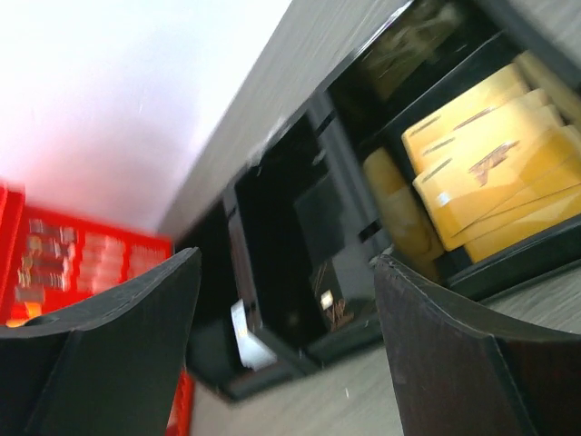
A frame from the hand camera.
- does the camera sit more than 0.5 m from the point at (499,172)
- Nope
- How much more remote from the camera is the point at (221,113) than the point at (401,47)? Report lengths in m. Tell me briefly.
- Close to 0.293 m.
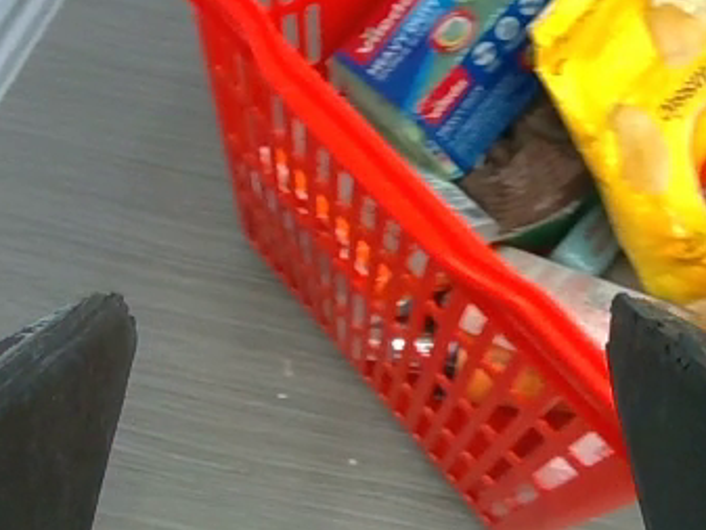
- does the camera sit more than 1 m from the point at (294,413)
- Nope
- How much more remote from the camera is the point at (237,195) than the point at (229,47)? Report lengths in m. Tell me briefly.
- Close to 0.128 m.
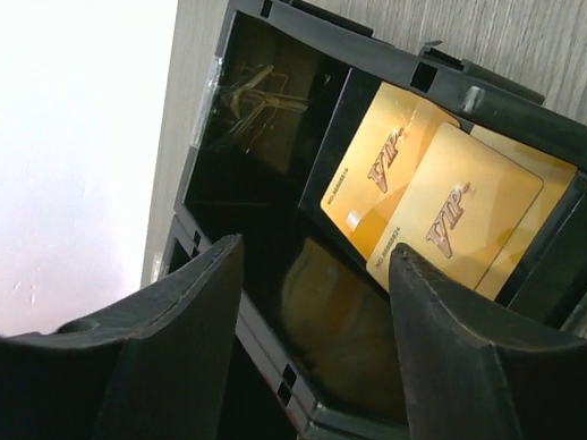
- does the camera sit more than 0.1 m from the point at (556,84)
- Yep
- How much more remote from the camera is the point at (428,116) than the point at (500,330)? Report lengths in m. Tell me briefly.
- Close to 0.124 m.
